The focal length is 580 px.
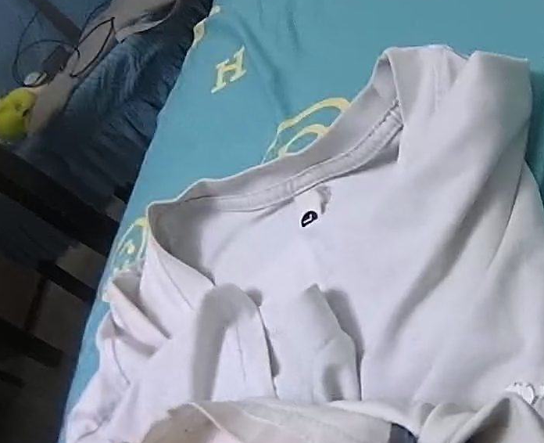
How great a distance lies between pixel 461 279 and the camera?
0.587 feet

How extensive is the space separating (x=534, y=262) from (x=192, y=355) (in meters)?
0.136

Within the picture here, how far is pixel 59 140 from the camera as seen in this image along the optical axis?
1.089 meters

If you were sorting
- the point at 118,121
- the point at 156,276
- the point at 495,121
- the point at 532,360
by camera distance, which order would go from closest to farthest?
the point at 532,360
the point at 495,121
the point at 156,276
the point at 118,121

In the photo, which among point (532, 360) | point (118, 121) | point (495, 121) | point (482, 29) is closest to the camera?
point (532, 360)

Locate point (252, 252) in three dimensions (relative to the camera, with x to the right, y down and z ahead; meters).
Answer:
(-0.011, 0.016, 0.308)

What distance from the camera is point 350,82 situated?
0.359 m

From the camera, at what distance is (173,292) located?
315 millimetres

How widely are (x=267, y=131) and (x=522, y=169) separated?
22.6 cm

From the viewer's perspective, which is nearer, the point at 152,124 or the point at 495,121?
the point at 495,121

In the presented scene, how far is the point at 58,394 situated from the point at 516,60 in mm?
1523

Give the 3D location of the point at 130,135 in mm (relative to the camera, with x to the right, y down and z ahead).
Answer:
(-278, -169, 1105)

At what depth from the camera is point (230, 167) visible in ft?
1.345

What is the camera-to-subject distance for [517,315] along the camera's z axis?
15.6 cm

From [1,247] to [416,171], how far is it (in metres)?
1.378

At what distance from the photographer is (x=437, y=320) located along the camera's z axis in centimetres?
17.0

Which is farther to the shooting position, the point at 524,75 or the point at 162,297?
the point at 162,297

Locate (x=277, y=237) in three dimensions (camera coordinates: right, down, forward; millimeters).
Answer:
(3, 8, 301)

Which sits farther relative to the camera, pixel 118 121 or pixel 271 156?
pixel 118 121

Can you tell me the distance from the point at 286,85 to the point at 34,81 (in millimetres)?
1019

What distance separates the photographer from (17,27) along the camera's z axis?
4.166ft

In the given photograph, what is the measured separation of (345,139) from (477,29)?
0.102 metres

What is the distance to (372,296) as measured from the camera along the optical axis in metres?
0.189
